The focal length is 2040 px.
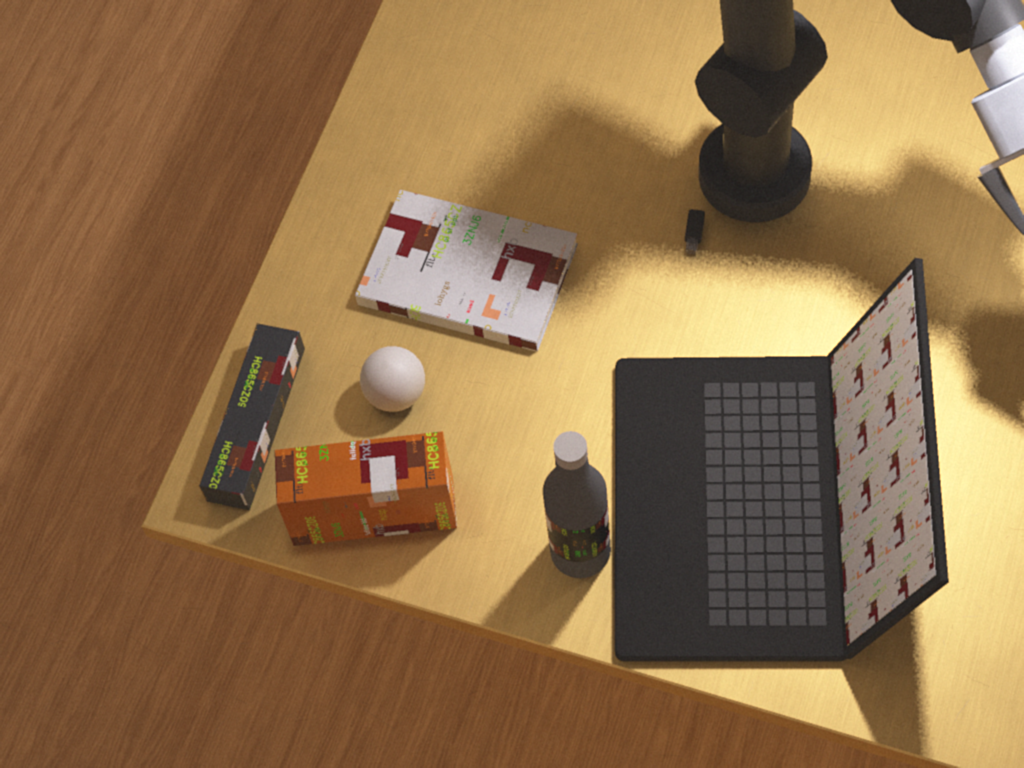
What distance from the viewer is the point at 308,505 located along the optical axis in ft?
6.410

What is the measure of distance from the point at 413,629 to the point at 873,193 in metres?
0.956

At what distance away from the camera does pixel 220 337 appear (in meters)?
3.015

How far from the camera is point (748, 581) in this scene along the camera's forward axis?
6.457 ft

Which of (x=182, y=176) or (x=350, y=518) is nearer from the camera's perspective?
(x=350, y=518)

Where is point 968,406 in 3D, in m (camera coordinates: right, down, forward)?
(0.461, 0.023, 2.055)

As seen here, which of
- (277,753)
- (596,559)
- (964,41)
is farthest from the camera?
(277,753)

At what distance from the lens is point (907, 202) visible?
85.58 inches

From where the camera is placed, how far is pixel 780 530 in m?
1.991

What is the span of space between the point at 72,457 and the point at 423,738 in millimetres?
675

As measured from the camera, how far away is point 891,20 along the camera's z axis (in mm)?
2288

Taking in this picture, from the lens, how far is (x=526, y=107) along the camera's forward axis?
7.436 feet

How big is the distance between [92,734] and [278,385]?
872mm

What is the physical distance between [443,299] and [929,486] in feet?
1.898

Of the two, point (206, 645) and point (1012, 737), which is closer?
point (1012, 737)

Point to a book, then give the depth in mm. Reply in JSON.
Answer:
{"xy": [467, 270], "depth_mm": 2148}

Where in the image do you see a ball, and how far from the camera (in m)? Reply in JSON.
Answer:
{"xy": [392, 378], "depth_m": 2.044}

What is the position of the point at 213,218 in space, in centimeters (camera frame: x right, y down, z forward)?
(-45.7, -25.3, 311.6)

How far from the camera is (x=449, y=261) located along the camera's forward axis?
2155mm
